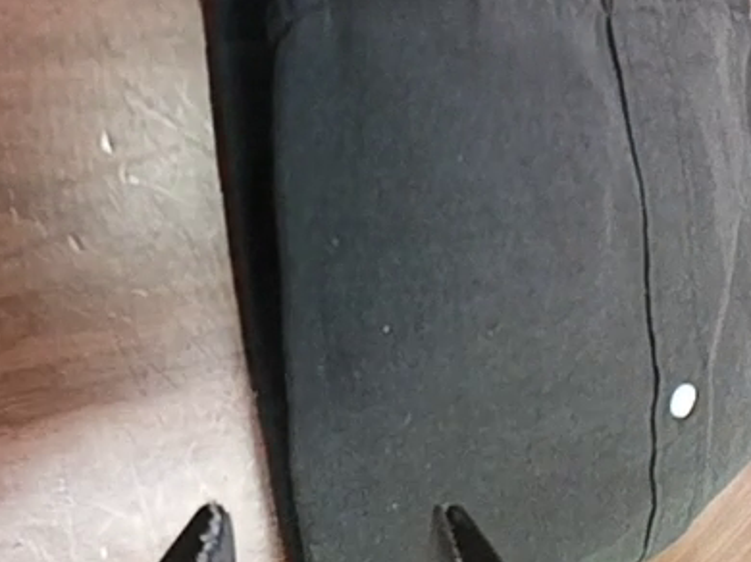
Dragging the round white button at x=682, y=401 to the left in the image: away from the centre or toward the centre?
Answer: toward the centre
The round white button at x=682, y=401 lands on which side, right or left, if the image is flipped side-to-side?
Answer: left
